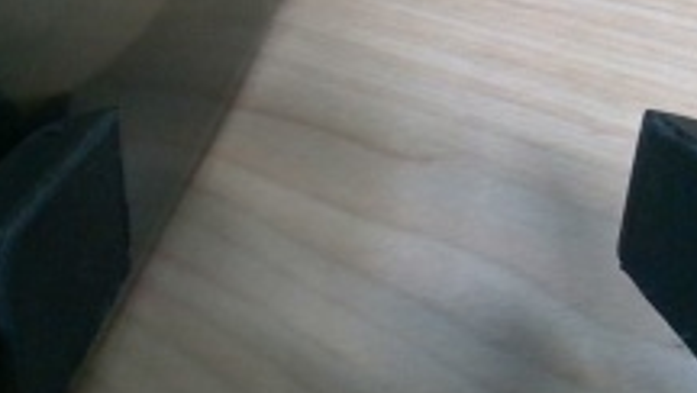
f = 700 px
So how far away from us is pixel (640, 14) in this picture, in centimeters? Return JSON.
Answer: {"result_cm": 15.5}
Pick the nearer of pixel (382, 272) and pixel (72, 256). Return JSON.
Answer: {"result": "pixel (72, 256)"}
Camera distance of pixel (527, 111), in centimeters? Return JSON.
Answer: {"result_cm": 14.6}
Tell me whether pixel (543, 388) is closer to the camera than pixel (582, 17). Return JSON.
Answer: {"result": true}
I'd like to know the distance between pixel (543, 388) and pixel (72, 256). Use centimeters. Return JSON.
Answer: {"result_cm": 8.0}
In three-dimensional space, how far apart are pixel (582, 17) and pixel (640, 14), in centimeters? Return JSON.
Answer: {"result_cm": 1.2}
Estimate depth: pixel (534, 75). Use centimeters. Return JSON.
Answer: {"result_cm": 15.0}
